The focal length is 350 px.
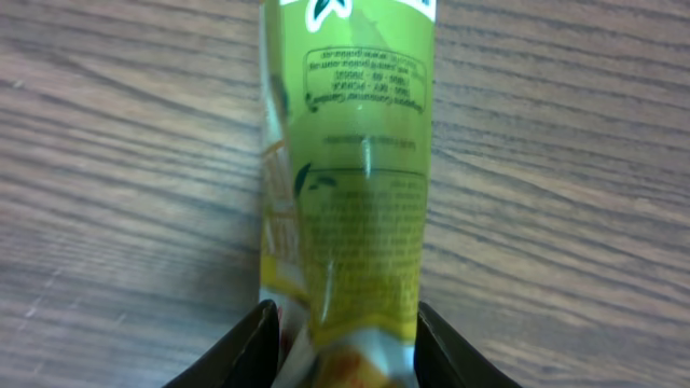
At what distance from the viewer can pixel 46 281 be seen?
0.115 meters

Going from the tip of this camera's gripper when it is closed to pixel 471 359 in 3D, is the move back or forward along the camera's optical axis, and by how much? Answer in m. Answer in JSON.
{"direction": "back", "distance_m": 0.032}

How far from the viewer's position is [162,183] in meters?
0.121

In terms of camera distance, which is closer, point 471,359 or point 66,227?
point 471,359

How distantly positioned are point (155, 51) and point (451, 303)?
0.141 meters

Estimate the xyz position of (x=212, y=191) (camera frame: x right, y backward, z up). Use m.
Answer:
(-0.045, -0.123, 0.000)

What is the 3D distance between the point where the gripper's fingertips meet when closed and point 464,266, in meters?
0.060

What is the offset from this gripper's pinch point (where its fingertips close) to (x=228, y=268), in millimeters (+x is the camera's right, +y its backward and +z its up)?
(-40, -27, 8)

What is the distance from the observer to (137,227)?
11.9 cm

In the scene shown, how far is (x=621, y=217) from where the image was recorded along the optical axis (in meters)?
0.141

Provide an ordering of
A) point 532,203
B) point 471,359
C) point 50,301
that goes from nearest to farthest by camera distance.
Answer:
point 471,359
point 50,301
point 532,203

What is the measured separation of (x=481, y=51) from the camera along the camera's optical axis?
0.449ft

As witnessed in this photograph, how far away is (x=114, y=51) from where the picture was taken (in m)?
0.121

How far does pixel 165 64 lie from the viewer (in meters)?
0.123

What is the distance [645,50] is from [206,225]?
190mm

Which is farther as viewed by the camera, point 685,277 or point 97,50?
point 685,277

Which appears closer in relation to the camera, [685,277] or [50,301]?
[50,301]

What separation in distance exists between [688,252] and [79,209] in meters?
0.235

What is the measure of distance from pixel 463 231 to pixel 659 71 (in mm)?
110

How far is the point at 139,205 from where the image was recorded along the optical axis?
0.392 ft

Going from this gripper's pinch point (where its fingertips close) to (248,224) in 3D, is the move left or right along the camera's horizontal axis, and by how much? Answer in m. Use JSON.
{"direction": "left", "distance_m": 0.033}

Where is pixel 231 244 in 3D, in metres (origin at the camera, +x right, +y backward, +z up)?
(-0.039, -0.123, -0.018)

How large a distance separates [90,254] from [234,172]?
0.055 m

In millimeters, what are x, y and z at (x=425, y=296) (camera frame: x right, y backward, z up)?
(31, -130, -39)

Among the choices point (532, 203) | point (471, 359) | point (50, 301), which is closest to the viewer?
point (471, 359)

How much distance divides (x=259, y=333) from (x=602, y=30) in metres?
0.173

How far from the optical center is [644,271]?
0.141 meters
